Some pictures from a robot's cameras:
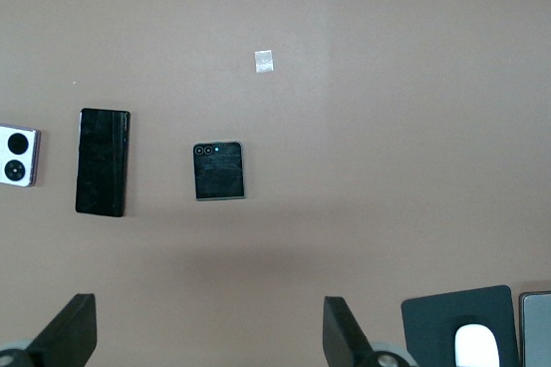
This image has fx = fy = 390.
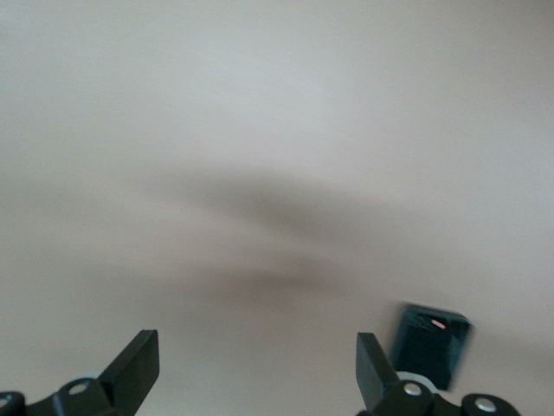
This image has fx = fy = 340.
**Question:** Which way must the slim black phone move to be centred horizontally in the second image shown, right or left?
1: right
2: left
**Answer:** 2: left

